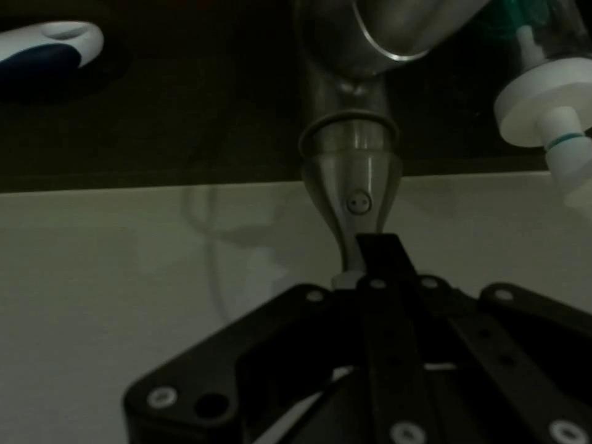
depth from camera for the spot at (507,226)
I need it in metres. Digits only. 0.318
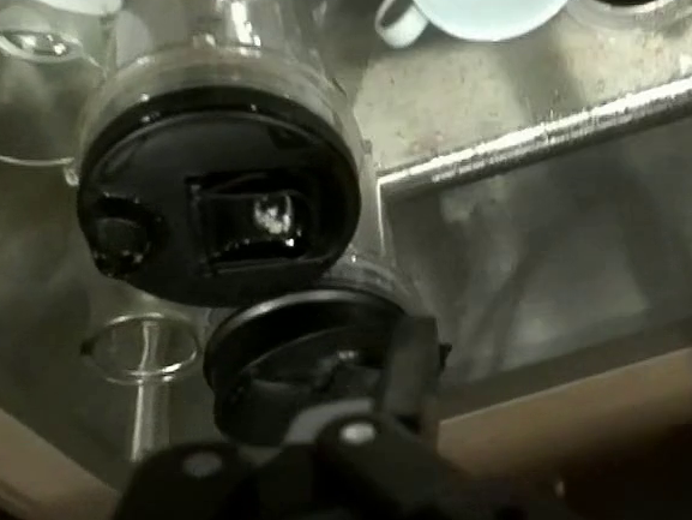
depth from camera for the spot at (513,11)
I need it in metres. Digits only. 0.321
